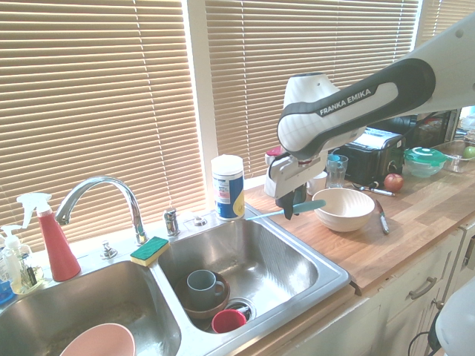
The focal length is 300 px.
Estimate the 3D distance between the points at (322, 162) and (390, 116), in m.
0.348
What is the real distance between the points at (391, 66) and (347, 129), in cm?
9.8
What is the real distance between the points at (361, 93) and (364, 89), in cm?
0.6
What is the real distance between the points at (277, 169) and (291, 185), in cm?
7.0
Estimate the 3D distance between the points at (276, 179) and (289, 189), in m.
0.062
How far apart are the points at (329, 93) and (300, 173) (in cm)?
19.9
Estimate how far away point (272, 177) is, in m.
0.640
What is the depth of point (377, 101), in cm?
39.8
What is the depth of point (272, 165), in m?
0.624
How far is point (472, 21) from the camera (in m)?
0.339
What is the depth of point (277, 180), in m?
0.633
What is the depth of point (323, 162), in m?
0.750
